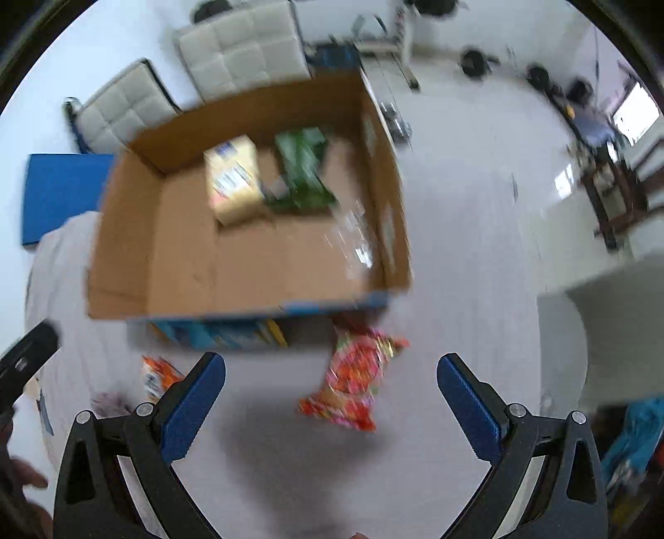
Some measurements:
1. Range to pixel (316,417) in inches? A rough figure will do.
10 inches
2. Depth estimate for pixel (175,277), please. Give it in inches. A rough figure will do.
11 inches
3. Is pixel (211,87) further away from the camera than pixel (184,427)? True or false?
true
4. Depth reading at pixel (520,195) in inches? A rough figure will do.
40 inches
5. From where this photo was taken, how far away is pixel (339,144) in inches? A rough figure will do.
12 inches
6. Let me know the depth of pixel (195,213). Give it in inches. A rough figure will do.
12 inches
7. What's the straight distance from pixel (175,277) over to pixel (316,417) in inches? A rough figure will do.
9 inches
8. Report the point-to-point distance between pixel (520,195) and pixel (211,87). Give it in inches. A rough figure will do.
58 inches
